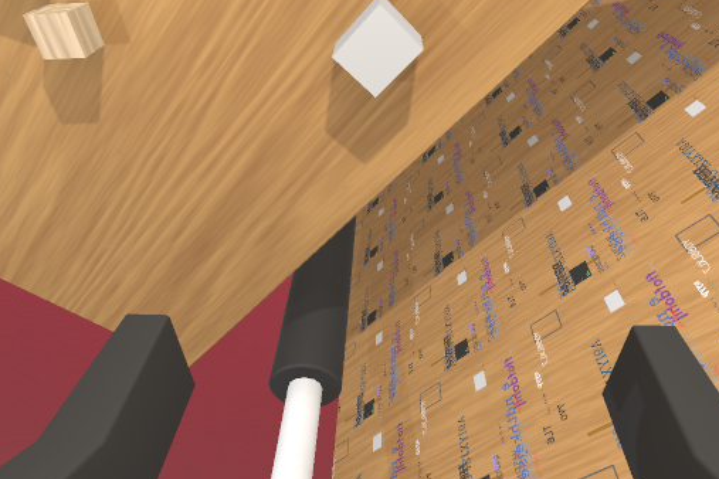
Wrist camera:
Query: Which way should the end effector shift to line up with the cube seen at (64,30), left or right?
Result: left
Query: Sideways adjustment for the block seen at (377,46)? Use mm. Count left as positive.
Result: 18
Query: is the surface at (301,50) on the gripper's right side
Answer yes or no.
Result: no
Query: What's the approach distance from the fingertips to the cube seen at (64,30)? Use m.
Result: 0.29
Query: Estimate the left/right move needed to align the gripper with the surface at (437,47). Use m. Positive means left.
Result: -0.03
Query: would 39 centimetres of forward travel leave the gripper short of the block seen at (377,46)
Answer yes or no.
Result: no
